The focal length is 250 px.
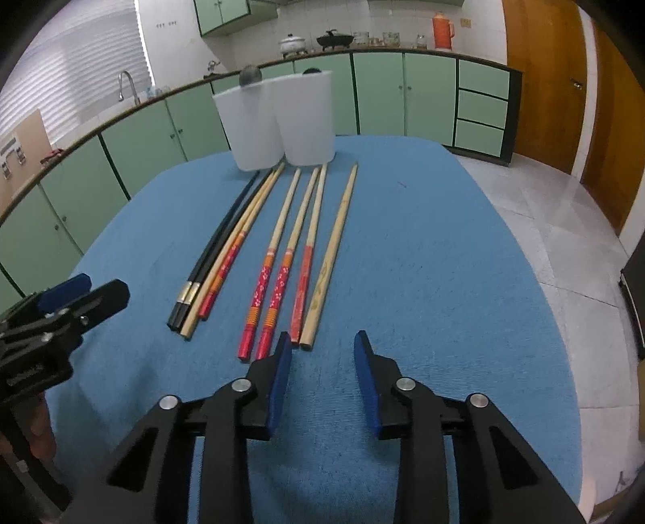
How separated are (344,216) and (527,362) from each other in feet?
0.585

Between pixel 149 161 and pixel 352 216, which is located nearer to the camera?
pixel 352 216

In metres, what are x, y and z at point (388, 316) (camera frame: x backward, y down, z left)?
(-0.140, 0.025, -0.038)

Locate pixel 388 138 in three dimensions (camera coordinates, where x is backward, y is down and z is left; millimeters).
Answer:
(-357, -226, -109)

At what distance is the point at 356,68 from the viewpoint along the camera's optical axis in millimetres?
1281

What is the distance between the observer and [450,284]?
0.149 meters

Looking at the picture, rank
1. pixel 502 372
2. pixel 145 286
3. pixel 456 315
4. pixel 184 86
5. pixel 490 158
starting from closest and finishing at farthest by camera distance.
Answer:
pixel 502 372
pixel 456 315
pixel 145 286
pixel 184 86
pixel 490 158

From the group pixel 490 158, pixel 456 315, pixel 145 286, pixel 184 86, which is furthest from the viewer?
pixel 490 158

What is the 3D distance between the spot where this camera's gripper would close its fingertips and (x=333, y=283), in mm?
46

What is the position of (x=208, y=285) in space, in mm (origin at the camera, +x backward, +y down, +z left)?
(-170, 8, 85)

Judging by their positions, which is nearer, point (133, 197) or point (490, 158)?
point (133, 197)

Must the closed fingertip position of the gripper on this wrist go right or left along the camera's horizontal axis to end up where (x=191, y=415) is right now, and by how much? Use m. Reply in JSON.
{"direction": "left", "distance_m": 0.044}

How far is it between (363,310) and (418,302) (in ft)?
0.113

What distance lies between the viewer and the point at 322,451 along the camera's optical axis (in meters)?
0.094

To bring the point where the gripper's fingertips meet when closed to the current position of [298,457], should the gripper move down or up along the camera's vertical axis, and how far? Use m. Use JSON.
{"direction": "down", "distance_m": 0.050}

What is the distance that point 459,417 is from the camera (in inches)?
2.41

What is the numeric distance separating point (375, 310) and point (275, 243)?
0.096 m

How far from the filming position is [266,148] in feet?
0.958

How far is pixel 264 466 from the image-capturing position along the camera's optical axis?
9.1cm

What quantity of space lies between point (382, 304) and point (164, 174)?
1.713 feet

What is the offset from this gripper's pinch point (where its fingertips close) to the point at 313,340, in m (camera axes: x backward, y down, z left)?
(-0.007, 0.001, 0.006)

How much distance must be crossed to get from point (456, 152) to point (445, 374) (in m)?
1.893

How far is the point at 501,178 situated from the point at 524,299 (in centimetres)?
163.8

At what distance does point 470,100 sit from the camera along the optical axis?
1.123 meters

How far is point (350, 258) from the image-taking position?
176 millimetres

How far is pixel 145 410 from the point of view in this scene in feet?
0.359

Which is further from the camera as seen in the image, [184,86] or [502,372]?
[184,86]
